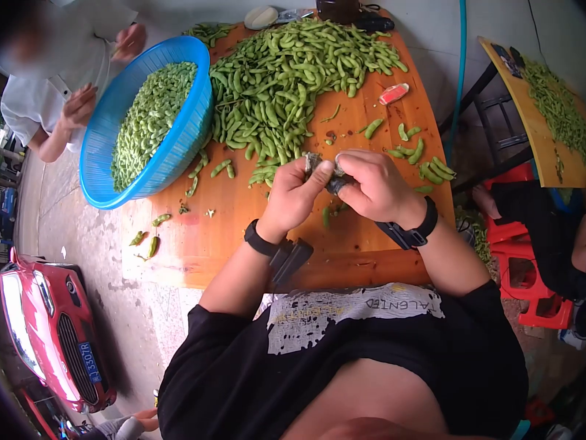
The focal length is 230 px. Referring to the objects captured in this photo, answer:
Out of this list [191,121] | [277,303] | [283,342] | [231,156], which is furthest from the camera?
[231,156]

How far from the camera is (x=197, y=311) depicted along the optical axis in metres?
0.328

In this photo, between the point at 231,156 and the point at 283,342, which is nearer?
the point at 283,342

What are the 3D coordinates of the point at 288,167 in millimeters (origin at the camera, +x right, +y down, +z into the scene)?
(-6, -66, 280)

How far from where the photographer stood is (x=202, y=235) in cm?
43.3

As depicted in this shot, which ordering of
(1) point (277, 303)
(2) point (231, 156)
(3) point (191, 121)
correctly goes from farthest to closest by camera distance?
(2) point (231, 156) > (3) point (191, 121) > (1) point (277, 303)

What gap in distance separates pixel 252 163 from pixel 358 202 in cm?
25.1

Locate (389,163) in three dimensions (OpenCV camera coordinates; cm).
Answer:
(11.9, -7.0, 25.4)

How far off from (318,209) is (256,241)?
0.138 m

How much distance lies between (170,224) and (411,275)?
50.3cm

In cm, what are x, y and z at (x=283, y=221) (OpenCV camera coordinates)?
(-1.2, 0.2, 28.4)

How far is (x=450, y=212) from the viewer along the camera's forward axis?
1.138ft

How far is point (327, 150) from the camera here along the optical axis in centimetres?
40.3

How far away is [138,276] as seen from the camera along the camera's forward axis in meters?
0.460

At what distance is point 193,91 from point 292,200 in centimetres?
24.9

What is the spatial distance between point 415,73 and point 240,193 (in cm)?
49.2

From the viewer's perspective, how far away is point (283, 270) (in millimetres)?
312

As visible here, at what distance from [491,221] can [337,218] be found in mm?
1119

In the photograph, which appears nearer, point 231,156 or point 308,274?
point 308,274

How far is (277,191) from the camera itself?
11.01 inches

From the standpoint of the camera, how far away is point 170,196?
463mm

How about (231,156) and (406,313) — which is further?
(231,156)

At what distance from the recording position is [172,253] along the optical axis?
44.7 centimetres
